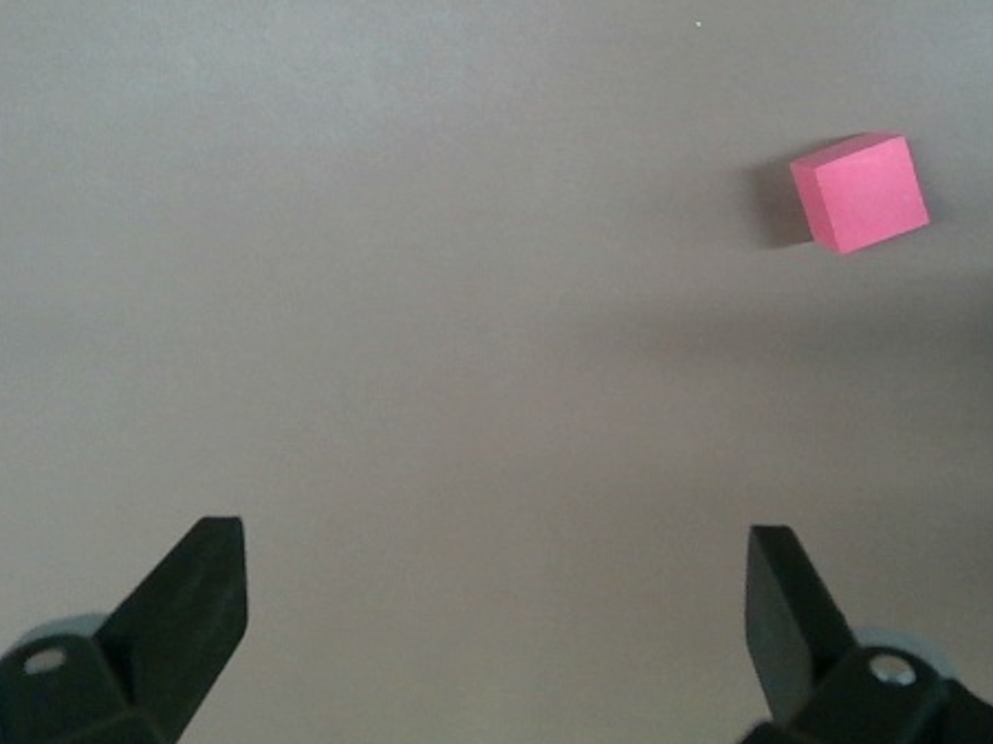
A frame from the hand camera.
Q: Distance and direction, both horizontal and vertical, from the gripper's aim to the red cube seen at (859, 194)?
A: 20.5 centimeters to the right / 6.5 centimeters up
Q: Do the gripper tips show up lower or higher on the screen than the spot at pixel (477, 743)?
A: higher
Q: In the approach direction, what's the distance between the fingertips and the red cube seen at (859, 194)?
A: 38.1 centimeters
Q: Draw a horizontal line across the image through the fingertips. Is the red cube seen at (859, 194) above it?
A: yes
